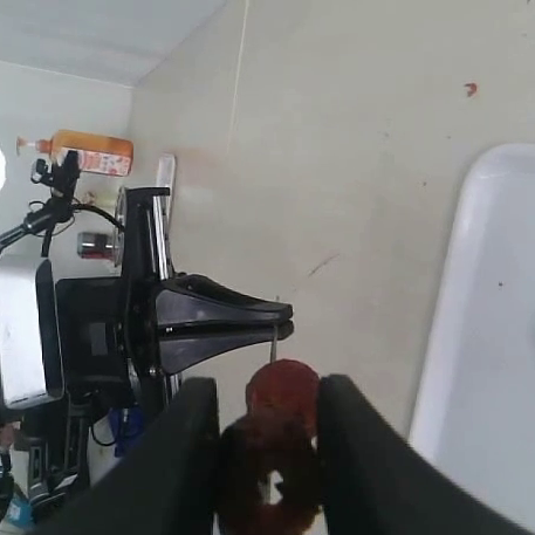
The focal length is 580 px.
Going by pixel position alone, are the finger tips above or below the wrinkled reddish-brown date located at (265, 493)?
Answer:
above
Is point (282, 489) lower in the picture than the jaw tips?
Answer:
yes
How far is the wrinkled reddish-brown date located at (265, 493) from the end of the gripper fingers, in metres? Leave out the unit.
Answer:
0.016
